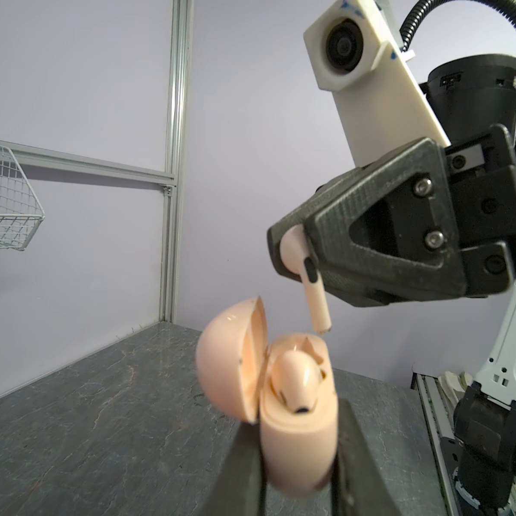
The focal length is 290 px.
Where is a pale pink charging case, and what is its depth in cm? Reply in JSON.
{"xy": [236, 359], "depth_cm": 7.1}
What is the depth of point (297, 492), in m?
0.070
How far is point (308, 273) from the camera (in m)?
0.089
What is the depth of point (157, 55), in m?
0.740
